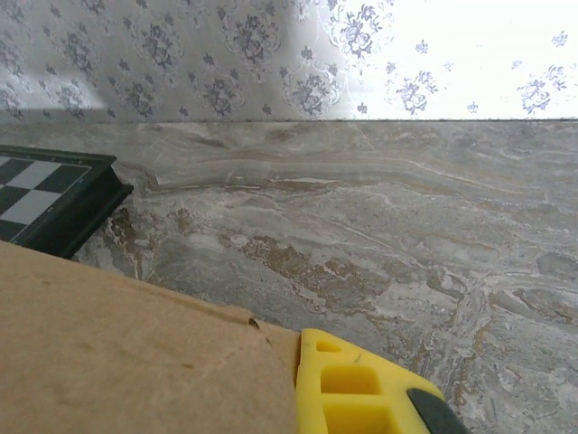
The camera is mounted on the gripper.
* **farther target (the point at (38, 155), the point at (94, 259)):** point at (38, 155)
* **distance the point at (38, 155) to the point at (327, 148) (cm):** 31.7
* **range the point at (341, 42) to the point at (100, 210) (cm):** 29.7
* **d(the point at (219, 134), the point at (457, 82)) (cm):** 27.3
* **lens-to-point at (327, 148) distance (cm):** 38.3
